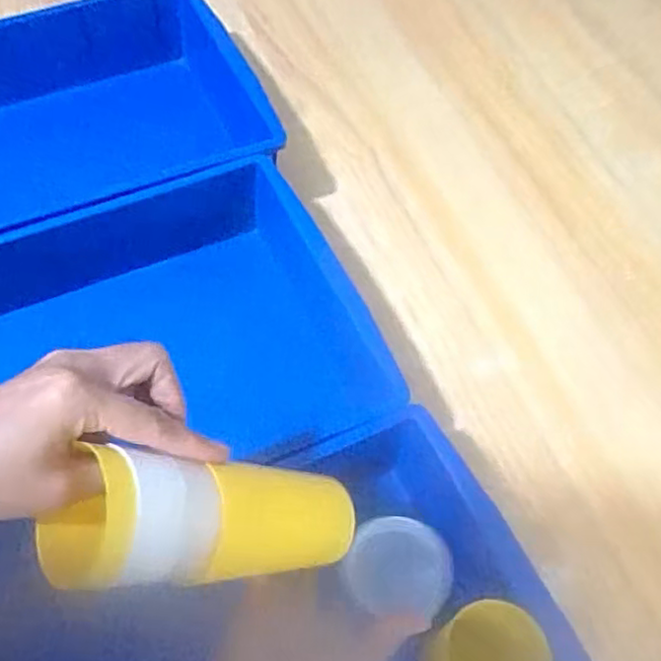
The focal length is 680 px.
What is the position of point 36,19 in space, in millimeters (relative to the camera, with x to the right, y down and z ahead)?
(-307, -325, 687)

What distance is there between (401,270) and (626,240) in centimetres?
23.6

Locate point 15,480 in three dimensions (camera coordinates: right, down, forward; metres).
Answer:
(-0.135, 0.064, 0.279)

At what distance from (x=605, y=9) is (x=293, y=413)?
69.2 centimetres

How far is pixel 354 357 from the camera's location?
23.44 inches

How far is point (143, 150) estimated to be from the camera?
0.720 metres

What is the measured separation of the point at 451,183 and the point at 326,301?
252 millimetres

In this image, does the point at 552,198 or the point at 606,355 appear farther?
the point at 552,198

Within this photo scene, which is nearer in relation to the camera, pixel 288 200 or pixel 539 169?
pixel 288 200

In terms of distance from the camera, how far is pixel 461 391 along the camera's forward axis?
2.082 feet

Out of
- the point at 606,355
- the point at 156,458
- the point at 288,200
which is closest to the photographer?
the point at 156,458

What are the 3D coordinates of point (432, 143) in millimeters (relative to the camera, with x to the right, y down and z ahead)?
(113, -212, 790)

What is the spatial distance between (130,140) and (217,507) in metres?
0.517

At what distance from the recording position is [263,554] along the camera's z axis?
14.40 inches

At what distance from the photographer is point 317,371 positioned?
0.616m

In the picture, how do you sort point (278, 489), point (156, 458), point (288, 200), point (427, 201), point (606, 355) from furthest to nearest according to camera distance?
point (427, 201), point (606, 355), point (288, 200), point (278, 489), point (156, 458)

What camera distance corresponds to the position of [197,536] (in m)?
0.329

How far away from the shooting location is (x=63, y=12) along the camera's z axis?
2.285 ft

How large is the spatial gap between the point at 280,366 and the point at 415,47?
0.485 m

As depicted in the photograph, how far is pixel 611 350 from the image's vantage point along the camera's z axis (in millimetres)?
667

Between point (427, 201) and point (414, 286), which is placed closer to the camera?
point (414, 286)

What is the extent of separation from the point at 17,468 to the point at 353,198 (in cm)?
52.3

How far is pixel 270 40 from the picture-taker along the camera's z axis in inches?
31.91
